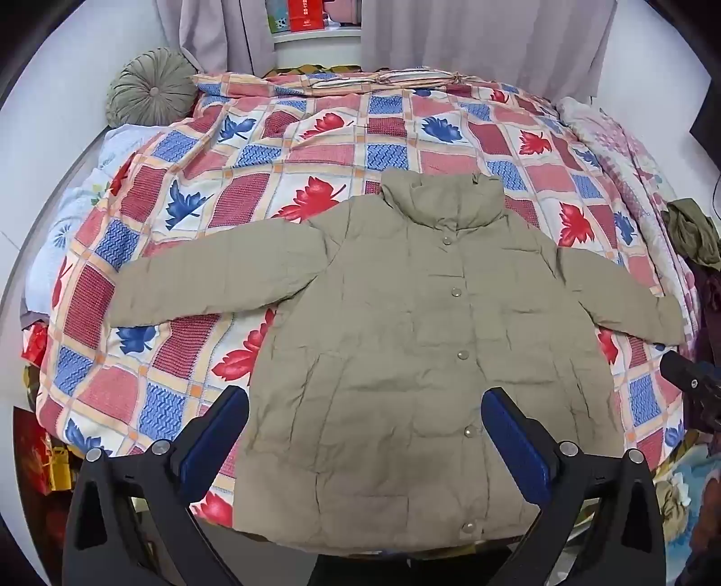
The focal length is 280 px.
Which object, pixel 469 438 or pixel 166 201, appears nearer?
pixel 469 438

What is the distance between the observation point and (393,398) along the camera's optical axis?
1.068ft

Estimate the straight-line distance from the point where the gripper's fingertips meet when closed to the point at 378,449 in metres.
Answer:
0.209

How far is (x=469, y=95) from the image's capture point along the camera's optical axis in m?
0.685

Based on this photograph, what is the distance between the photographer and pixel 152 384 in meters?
0.350

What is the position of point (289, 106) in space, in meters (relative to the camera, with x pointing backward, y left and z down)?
(-0.603, 0.201, -0.558)

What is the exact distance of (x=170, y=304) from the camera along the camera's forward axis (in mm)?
392

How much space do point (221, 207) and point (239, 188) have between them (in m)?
0.058

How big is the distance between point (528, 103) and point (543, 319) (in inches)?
37.01

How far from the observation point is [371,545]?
9.00 inches

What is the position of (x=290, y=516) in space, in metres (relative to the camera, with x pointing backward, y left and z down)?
(-0.250, 0.084, 0.243)

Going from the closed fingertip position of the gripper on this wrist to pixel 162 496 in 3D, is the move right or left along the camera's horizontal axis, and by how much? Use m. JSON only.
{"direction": "left", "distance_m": 0.053}

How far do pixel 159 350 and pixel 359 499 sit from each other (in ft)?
1.275

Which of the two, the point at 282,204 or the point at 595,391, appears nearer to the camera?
the point at 595,391

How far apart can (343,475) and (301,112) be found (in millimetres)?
803

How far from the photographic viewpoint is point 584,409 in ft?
0.985

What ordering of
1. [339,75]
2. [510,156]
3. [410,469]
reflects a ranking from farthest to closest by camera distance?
[339,75]
[510,156]
[410,469]

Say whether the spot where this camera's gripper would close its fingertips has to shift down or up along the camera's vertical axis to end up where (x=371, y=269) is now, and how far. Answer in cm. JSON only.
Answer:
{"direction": "up", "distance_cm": 9.3}

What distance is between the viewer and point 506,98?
68.7 cm

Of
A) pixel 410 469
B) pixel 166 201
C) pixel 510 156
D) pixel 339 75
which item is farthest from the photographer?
pixel 339 75

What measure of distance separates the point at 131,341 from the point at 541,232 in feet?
2.749

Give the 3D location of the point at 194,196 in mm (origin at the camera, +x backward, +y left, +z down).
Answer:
(-511, 382, -252)

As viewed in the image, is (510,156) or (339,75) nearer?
(510,156)

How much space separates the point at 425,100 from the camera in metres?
0.647

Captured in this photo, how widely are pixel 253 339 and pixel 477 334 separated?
1.087 feet

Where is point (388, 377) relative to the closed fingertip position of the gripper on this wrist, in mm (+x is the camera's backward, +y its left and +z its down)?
(-209, -32, 52)

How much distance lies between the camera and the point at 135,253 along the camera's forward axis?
44.2 cm
